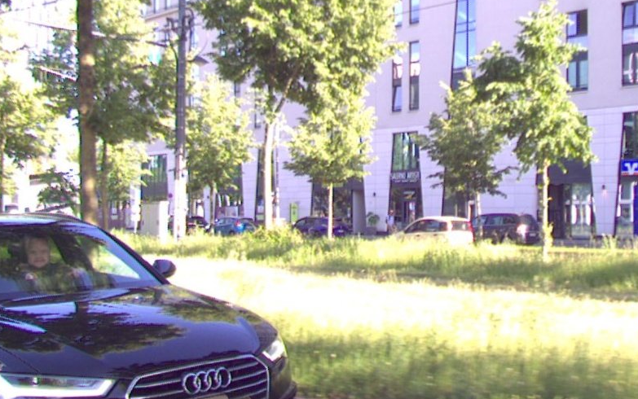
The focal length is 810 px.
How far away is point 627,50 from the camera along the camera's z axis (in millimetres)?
43008

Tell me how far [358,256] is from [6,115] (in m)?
24.7

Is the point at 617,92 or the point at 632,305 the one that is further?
the point at 617,92

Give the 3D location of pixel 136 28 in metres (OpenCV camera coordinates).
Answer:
(-7.40, -6.81, 34.29)

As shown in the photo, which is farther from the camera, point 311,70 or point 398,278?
point 311,70

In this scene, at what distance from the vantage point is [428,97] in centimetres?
5311

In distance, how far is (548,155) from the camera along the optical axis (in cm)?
1842

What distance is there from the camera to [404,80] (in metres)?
54.7

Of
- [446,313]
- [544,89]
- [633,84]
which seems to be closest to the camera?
[446,313]

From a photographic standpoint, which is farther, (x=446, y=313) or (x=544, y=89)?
(x=544, y=89)

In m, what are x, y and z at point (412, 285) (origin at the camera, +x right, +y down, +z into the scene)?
(1.84, 1.61, 15.55)

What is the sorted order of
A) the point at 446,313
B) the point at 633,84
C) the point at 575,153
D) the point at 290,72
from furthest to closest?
the point at 633,84, the point at 290,72, the point at 575,153, the point at 446,313

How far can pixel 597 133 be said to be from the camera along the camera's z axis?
688 inches

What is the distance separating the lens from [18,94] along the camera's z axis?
39.7 meters

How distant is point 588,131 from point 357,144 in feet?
74.8

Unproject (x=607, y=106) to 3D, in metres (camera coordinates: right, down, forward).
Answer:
(15.99, -5.05, 43.61)

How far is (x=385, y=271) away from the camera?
1849 centimetres

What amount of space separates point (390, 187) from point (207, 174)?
14.2m

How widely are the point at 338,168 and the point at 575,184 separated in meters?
14.7

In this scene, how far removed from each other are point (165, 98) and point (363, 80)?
10.0 metres

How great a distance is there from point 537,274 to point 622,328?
682cm

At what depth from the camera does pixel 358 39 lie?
984 inches

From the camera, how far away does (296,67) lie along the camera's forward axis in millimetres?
24852
